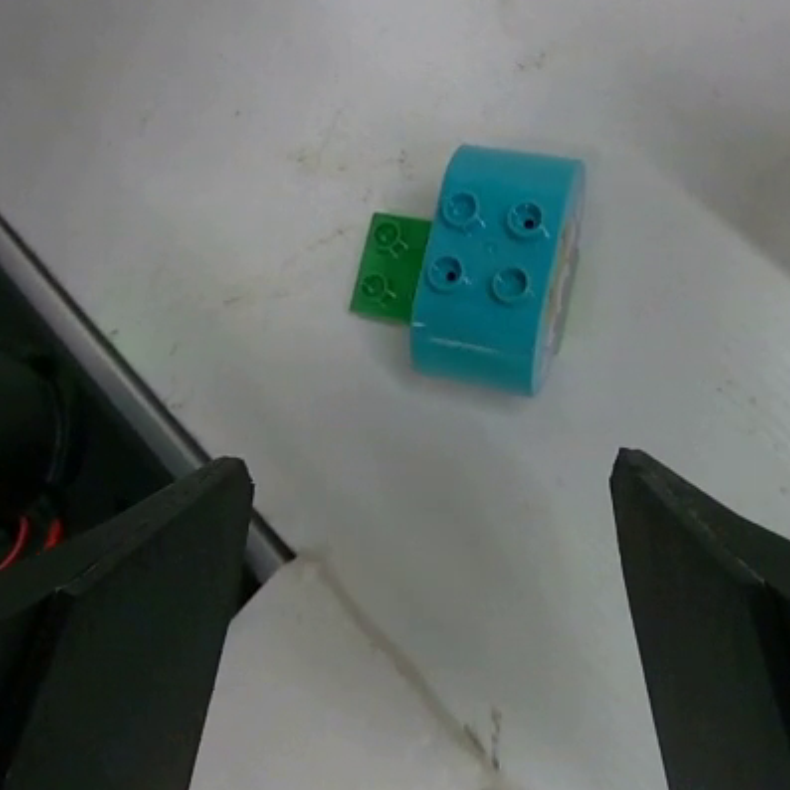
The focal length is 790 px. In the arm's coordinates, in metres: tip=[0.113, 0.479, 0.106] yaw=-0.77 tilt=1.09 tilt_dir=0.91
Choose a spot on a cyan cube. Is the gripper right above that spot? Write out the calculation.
Cyan cube: at (500, 259)
Where the gripper would land: (499, 491)
Error right in the picture ≈ 0.009 m
Error up in the picture ≈ 0.051 m
Picture right, in the arm's axes = (cos(yaw), sin(yaw)) = (cos(-0.77), sin(-0.77)) = (0.718, -0.696)
Picture up, in the arm's axes = (-sin(yaw), cos(yaw)) = (0.696, 0.718)
Move = error right × picture right + error up × picture up = 0.009 × (0.718, -0.696) + 0.051 × (0.696, 0.718) = (0.042, 0.030) m
Target = tip + move = (0.113, 0.479) + (0.042, 0.030) = (0.155, 0.509) m
Distance to move = √(0.042² + 0.030²) = 0.052 m
Lined up (within 0.02 m)? 0.052 ≥ 0.02, so no
